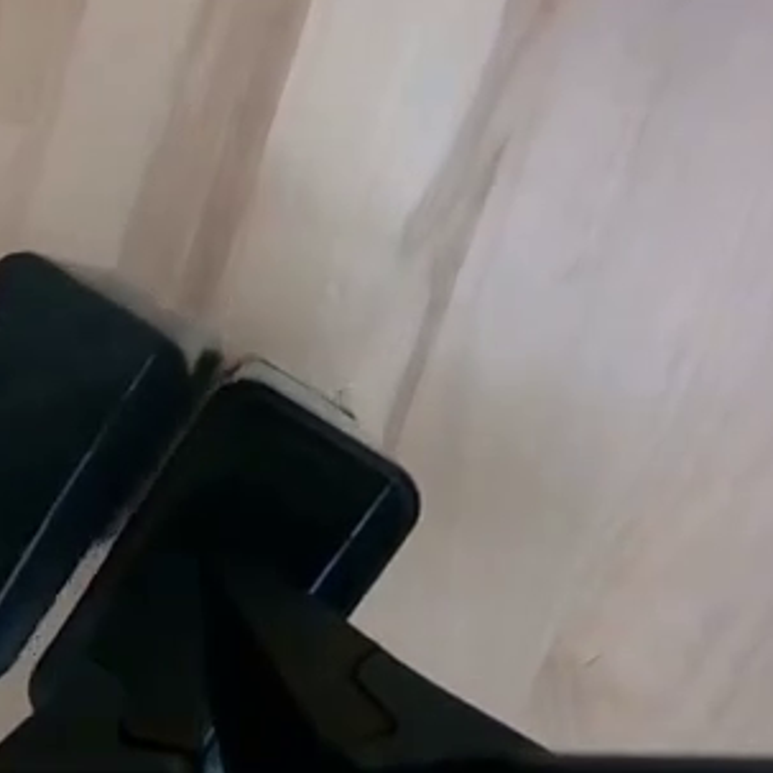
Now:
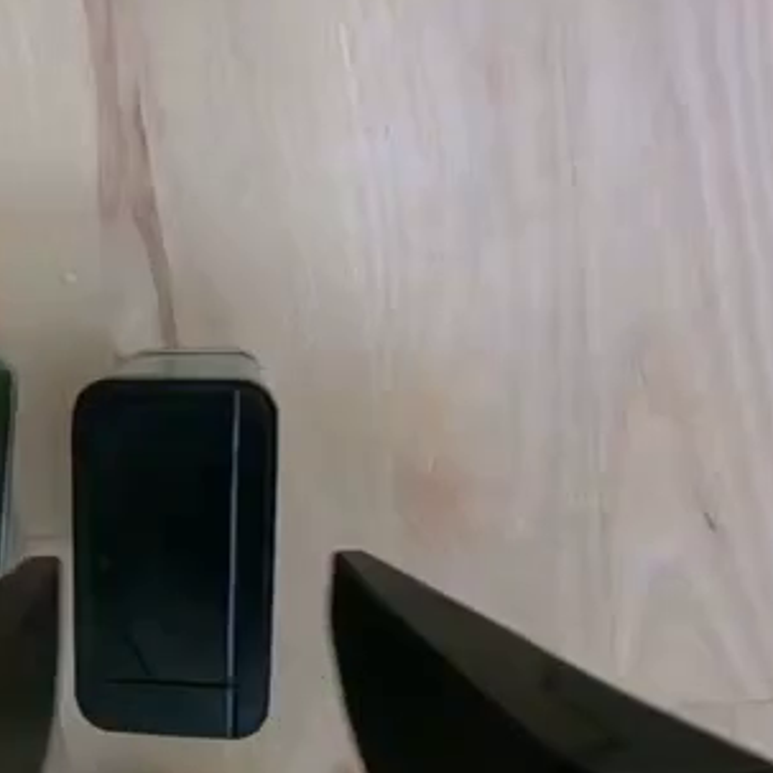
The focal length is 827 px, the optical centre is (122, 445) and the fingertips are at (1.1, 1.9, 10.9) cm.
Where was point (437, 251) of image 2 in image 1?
[718, 455]
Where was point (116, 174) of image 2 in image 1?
[436, 215]
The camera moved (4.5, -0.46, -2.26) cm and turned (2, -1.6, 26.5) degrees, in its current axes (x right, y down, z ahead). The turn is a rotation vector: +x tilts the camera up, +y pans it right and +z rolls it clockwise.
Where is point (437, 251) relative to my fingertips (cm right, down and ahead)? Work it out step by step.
Same point in image 1: (718, 455)
Lens distortion: small
Corrected for the turn = (718, 455) rotated by (-2, 1.6, -26.5) degrees = (697, 207)
Shift in x = 697 − 437 = 260 px
Pixels from centre = 697 − 122 = 575 px
Depth = (focal length × move right − pixels from centre × move ahead) ÷ shift = (827 × 4.5 − 575 × (-2.26)) ÷ 260 = (3721.5 − (-1299.5)) ÷ 260 = 5021 ÷ 260 = 19.3 cm
Right of the camera = (x − centre x) × depth ÷ focal length = (437 − 122) × 19.3 ÷ 827 = 7.4 cm
Down from the camera = (y − centre y) × depth ÷ focal length = (251 − 445) × 19.3 ÷ 827 = -4.5 cm
From the fingertips = (right, down, depth) − fingertips = (7.4, -4.5, 19.3) − (1.1, 1.9, 10.9) = (6.3, -6.4, 8.4) cm
Would closing now pinch that exact spot? no
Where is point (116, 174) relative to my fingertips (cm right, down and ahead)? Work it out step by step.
Same point in image 1: (436, 215)
Lens distortion: small
Corrected for the turn = (436, 215) rotated by (-2, 1.6, -26.5) degrees = (329, 123)
Shift in x = 329 − 116 = 213 px
Pixels from centre = 329 − 122 = 207 px
Depth = (focal length × move right − pixels from centre × move ahead) ÷ shift = (827 × 4.5 − 207 × (-2.26)) ÷ 213 = (3721.5 − (-467.82)) ÷ 213 = 4189.32 ÷ 213 = 19.7 cm
Right of the camera = (x − centre x) × depth ÷ focal length = (116 − 122) × 19.7 ÷ 827 = -0.1 cm
Down from the camera = (y − centre y) × depth ÷ focal length = (174 − 445) × 19.7 ÷ 827 = -6.5 cm
From the fingertips = (right, down, depth) − fingertips = (-0.1, -6.5, 19.7) − (1.1, 1.9, 10.9) = (-1.2, -8.4, 8.8) cm
Would closing now pinch that exact spot? no
